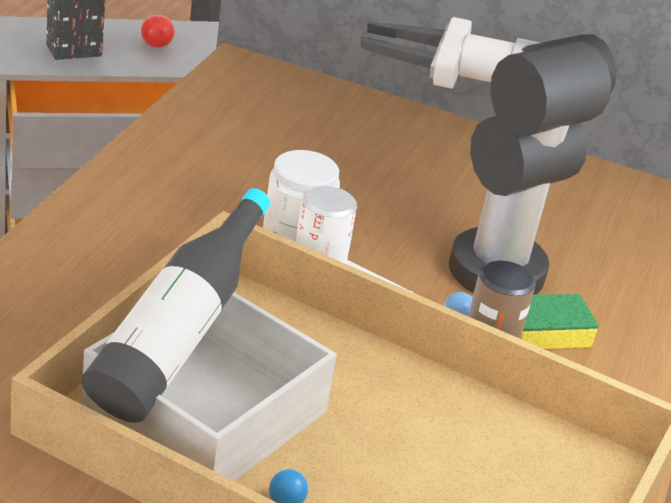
The distance between the lens and the sponge near column 559, row 322 is 1.7 metres.
In terms of distance to the camera, between point column 591, row 489 and point column 572, row 297 the larger belongs to point column 572, row 297.
Seen from the camera, the ball near column 288, row 487 lies at a depth of 1.4 metres.
Comparing how far point column 323, row 350 and point column 214, row 90 are from the camera, the farther is point column 214, row 90.
The bottle near column 172, row 317 appears at a camera distance of 1.4 metres.
